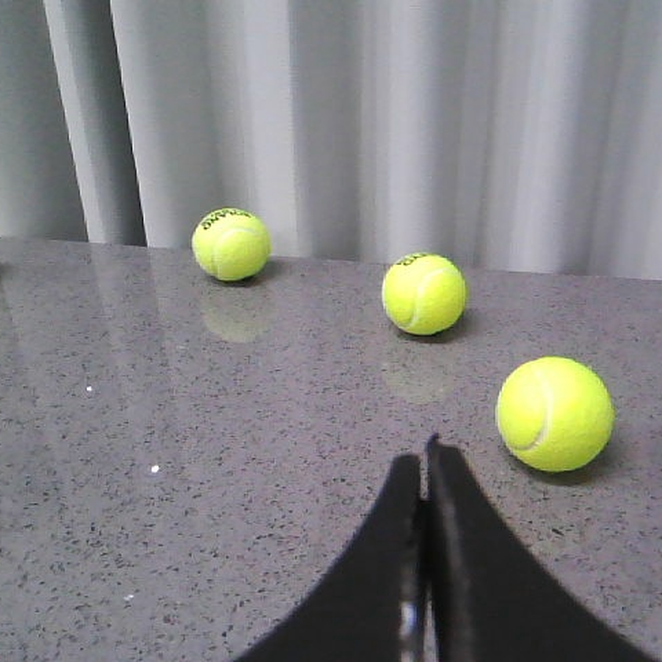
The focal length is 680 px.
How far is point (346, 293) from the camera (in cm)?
63.1
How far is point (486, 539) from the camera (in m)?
0.084
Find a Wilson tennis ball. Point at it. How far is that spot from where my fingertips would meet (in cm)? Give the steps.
Where the fingertips would meet: at (433, 501), depth: about 11.7 cm
Wilson tennis ball: at (229, 242), depth: about 60.2 cm
Ahead = object depth - fingertip depth = 60.2 - 11.7 = 48.5 cm
Right of the fingertips: about -16.8 cm
Down from the fingertips: about -9.6 cm
Total distance = sqrt(ahead^2 + right^2 + down^2) = sqrt(48.5^2 + (-16.8)^2 + (-9.6)^2) = 52.2 cm
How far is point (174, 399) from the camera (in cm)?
46.2
